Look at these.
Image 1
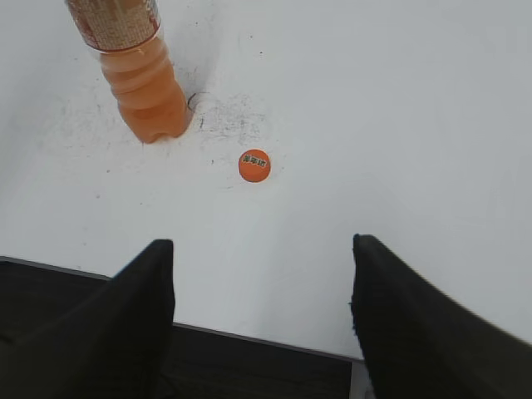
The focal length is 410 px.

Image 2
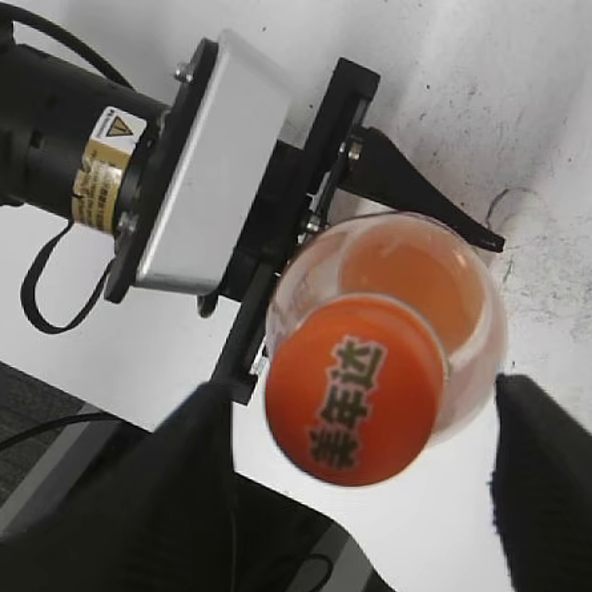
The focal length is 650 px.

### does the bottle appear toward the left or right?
Right.

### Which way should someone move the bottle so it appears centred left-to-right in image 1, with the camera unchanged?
Right.

